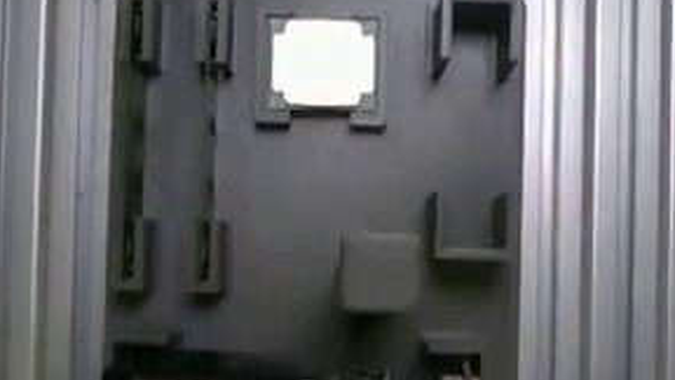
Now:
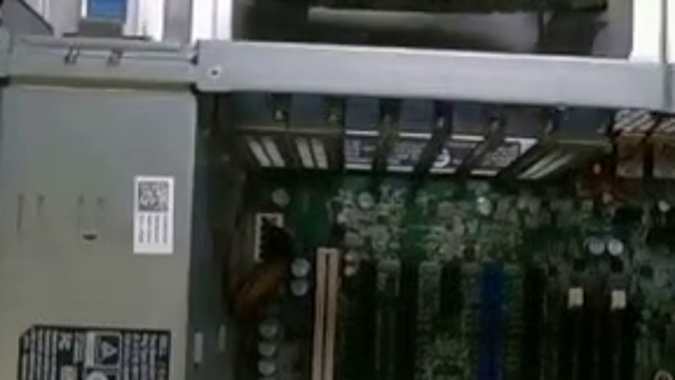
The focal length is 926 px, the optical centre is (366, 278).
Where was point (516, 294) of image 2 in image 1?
out of view
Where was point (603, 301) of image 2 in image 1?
out of view
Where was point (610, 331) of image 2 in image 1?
out of view
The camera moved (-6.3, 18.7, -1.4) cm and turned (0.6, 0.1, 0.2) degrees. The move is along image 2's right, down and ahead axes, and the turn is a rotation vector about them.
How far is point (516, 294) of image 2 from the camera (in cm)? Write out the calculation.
Same point in image 1: out of view, so can't triangulate
Depth ~ 46.0 cm
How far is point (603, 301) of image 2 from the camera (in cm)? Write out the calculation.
Same point in image 1: out of view, so can't triangulate
Depth ~ 45.8 cm
